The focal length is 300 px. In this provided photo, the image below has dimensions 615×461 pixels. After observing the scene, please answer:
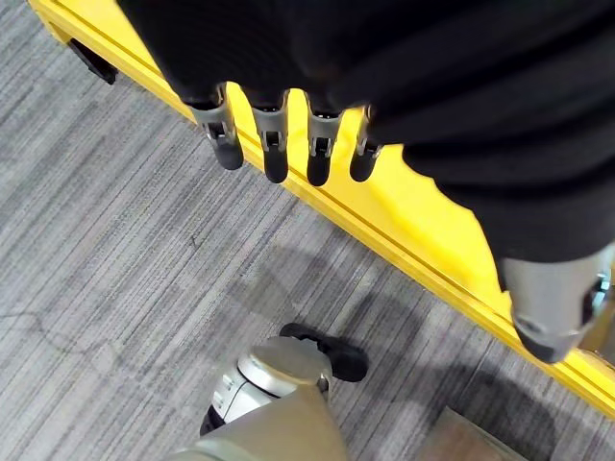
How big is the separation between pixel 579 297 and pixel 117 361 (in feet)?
2.17

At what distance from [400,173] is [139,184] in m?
0.48

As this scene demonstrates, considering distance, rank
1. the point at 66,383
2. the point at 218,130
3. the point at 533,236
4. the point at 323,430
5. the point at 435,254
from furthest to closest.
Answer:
the point at 66,383 > the point at 435,254 > the point at 323,430 > the point at 218,130 > the point at 533,236

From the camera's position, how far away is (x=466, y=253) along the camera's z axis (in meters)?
0.40

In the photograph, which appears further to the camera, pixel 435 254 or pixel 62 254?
pixel 62 254

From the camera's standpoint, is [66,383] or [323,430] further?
[66,383]

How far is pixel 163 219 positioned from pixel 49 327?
0.28 metres

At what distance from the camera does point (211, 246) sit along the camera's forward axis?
0.58 metres

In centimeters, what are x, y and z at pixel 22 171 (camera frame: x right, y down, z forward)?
(-54.5, -14.5, 57.0)

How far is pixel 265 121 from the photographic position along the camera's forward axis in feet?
0.42

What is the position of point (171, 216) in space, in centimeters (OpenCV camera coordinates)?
(-26.9, -6.1, 58.2)

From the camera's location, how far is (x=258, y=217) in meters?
0.59

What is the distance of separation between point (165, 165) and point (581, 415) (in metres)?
0.96

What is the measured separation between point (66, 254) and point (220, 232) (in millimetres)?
282

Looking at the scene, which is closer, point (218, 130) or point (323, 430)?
point (218, 130)

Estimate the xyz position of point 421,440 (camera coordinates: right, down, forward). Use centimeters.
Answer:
(21.0, 36.7, 57.4)

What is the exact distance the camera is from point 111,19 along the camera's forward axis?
396mm

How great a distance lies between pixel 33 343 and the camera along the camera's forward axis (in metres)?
0.55

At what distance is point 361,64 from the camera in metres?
0.06

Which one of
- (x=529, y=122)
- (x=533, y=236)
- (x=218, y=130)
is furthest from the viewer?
(x=218, y=130)

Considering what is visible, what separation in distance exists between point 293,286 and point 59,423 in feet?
1.58

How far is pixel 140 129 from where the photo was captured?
591mm

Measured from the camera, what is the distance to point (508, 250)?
0.10m
